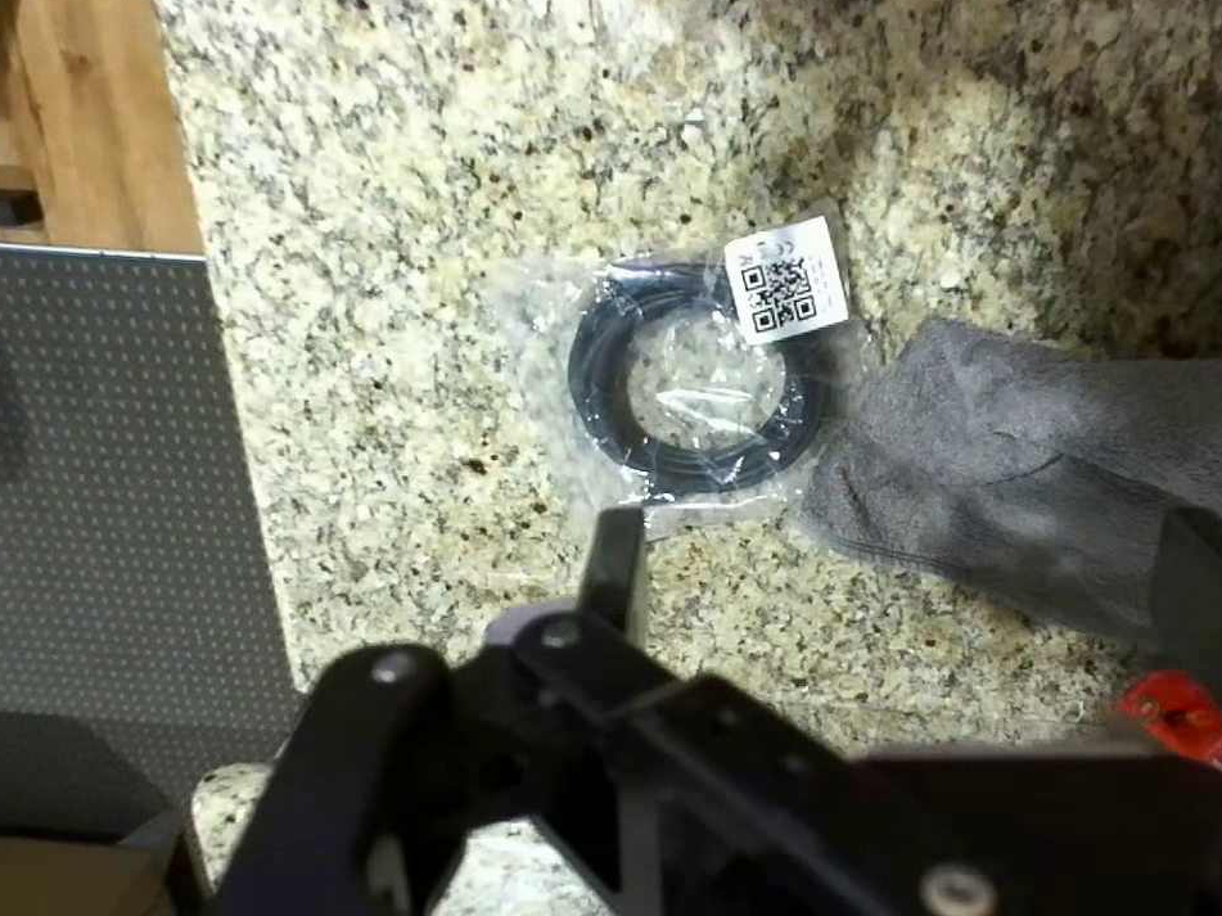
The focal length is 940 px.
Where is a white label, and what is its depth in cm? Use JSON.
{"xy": [780, 258], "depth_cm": 43.1}
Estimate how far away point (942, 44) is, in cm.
41.6
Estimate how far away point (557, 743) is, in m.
0.11
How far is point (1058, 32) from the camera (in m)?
0.41
